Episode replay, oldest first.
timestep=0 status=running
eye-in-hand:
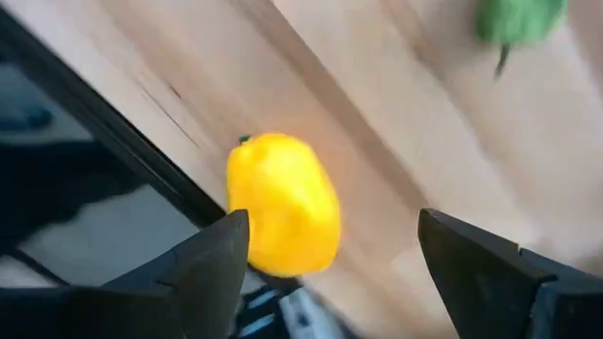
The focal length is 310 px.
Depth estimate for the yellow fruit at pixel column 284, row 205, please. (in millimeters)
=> 128 mm
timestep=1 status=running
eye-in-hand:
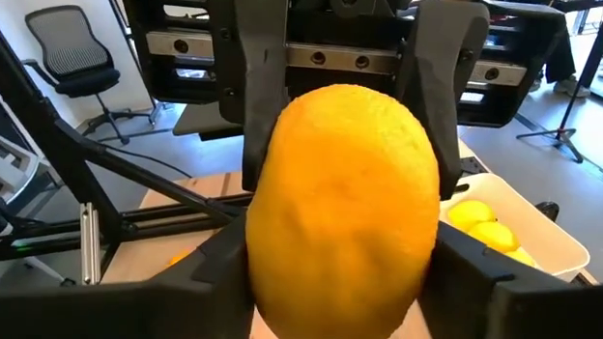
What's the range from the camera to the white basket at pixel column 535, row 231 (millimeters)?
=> 440 mm
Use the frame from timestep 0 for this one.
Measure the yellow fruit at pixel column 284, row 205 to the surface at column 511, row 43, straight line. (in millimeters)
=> 108 mm
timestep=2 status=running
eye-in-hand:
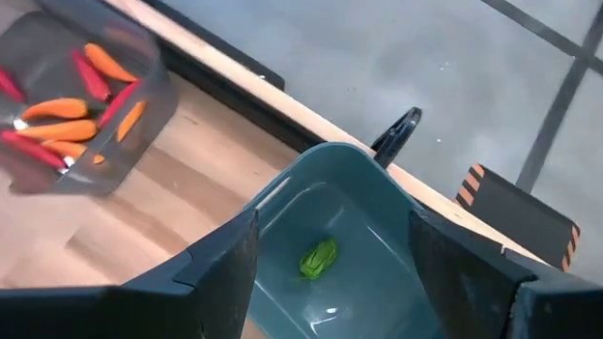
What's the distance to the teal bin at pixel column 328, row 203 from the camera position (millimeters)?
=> 295 mm
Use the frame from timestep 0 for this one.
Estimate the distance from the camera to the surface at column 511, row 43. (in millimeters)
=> 115 mm
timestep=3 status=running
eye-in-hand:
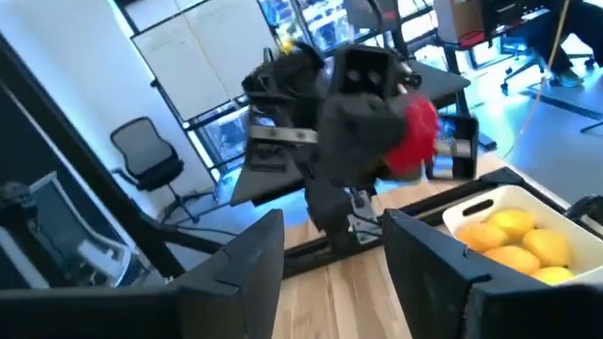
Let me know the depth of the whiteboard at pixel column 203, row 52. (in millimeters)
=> 2989 mm
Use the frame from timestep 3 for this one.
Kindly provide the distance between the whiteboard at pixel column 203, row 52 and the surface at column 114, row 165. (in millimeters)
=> 1537 mm
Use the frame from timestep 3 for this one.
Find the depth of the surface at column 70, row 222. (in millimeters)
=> 1692 mm
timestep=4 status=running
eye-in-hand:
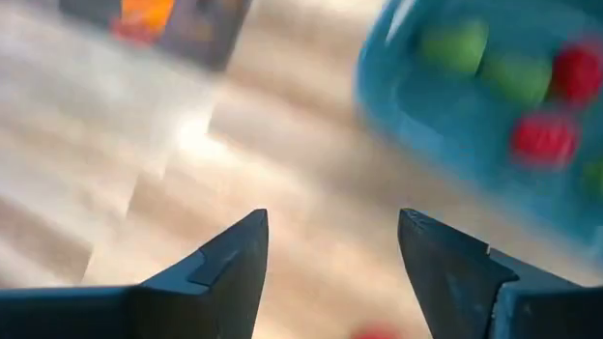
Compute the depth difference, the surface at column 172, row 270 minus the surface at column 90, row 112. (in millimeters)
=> -217 mm
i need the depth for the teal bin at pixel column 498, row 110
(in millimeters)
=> 202 mm
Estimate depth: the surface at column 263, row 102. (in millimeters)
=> 243 mm
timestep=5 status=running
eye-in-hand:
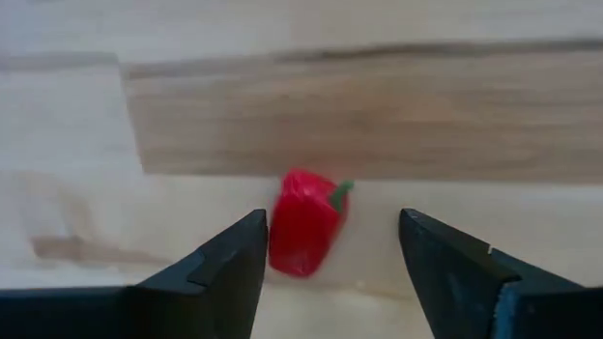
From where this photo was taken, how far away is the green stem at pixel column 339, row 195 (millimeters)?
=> 107 mm
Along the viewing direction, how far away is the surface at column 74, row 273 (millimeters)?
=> 154 mm
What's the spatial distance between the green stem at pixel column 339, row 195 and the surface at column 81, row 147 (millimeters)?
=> 102 mm
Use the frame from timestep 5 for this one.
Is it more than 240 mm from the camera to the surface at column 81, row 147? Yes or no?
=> No
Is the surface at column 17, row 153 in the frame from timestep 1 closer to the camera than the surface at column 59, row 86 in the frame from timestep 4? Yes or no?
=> No
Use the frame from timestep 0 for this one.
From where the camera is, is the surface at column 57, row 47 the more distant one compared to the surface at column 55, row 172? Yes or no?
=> No
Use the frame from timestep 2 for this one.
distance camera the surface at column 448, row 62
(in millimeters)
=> 1340 mm
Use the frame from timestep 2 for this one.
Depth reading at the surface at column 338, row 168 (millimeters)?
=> 263 mm
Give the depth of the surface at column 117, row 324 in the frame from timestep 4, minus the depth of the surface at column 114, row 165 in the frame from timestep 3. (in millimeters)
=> -3308 mm
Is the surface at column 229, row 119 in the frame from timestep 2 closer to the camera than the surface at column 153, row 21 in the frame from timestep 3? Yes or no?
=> Yes
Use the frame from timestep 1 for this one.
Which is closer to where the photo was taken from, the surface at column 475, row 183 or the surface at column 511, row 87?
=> The surface at column 511, row 87
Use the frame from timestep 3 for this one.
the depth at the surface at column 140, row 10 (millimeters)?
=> 3059 mm
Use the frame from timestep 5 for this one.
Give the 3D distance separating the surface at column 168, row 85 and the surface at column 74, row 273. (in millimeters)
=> 113 mm
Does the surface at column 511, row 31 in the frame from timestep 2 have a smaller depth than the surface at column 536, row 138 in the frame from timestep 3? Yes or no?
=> Yes
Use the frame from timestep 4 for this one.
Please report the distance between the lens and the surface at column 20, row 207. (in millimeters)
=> 301 mm
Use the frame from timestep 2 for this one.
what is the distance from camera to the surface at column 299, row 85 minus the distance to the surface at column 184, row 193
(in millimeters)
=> 960 mm
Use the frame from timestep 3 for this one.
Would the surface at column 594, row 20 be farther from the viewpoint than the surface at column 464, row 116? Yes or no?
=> Yes
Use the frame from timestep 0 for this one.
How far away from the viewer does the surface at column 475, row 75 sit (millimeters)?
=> 137 mm
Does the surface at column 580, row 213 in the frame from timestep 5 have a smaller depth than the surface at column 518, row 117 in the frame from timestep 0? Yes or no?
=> Yes
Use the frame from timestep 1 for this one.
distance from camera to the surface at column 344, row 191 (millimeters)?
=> 69 mm
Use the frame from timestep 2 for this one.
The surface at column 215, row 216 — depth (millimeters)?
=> 289 mm
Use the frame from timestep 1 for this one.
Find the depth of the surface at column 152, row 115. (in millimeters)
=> 3087 mm
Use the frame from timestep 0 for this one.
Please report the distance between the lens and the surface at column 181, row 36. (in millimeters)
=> 144 mm
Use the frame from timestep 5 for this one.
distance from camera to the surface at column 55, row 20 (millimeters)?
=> 104 mm
